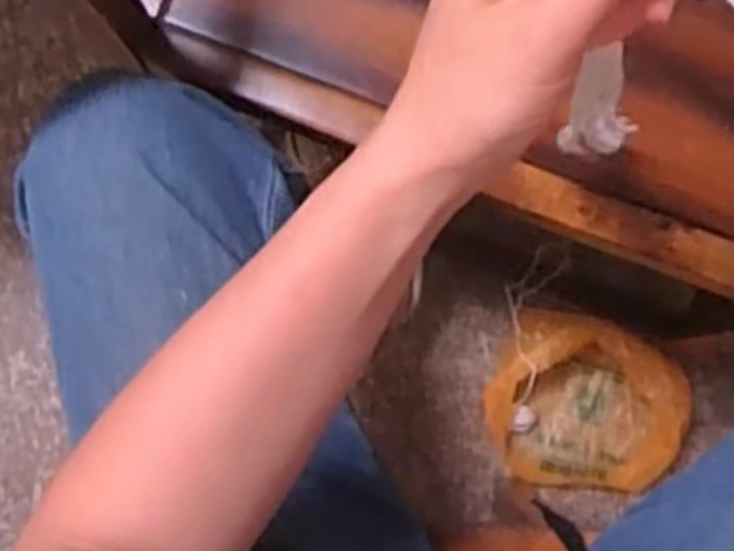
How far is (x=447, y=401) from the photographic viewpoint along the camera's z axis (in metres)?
1.091

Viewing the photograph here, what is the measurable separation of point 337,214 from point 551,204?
1.089ft

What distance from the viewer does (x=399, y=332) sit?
1.097m

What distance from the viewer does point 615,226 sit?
654 millimetres

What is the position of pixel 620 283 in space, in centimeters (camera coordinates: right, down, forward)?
(25.5, 0.9, 100.8)

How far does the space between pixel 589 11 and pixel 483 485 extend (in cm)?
83.1

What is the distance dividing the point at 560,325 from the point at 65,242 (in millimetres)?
624

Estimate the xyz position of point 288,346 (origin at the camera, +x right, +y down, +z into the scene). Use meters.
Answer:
(-0.028, 0.026, 0.355)

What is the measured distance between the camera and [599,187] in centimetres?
65.0

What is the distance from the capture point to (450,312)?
1.102m

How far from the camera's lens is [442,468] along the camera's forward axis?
1.080 meters

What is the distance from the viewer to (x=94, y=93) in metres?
0.537

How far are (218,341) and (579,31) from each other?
0.524ft

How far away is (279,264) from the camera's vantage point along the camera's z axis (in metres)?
0.353

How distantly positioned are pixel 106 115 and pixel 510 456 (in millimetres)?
673

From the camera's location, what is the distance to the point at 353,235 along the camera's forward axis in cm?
34.4

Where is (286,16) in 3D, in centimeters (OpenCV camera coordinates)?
(-5.4, -17.3, 68.9)
